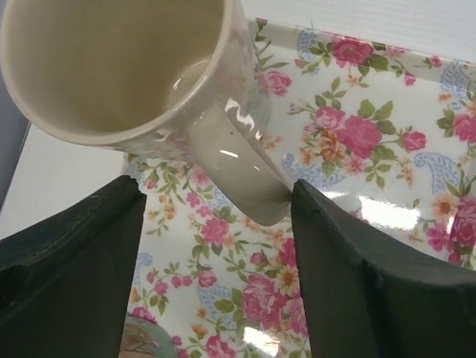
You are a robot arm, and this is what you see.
**Question:** How far is the floral tray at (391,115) from the end of the gripper fingers, in cm? Digits only.
**Answer:** 14.8

**Question:** The tall cream ceramic mug left of the gripper? True or false?
**Answer:** True.

**Question:** The tall cream ceramic mug — how far ahead of the fingertips along the approach axis, in cm? Digits only.
**Answer:** 8.6

